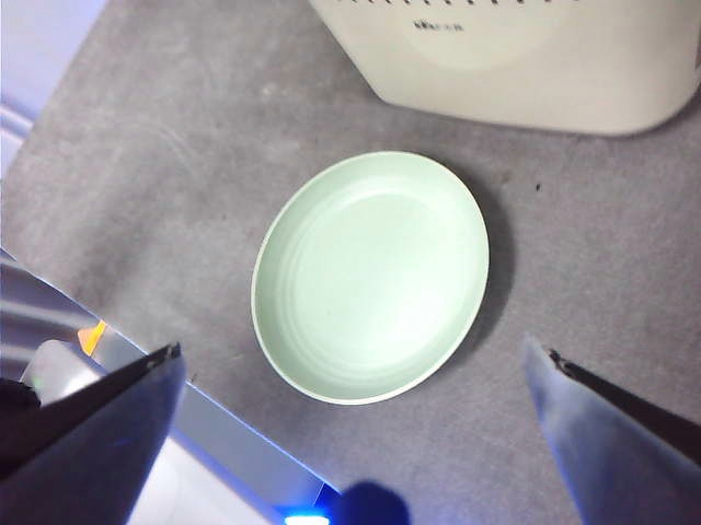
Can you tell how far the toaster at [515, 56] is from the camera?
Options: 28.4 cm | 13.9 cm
28.4 cm
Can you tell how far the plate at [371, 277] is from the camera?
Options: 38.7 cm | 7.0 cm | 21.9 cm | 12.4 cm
38.7 cm
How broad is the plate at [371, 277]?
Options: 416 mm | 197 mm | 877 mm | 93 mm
197 mm
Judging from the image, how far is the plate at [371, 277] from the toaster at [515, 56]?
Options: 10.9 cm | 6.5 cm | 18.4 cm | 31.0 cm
18.4 cm
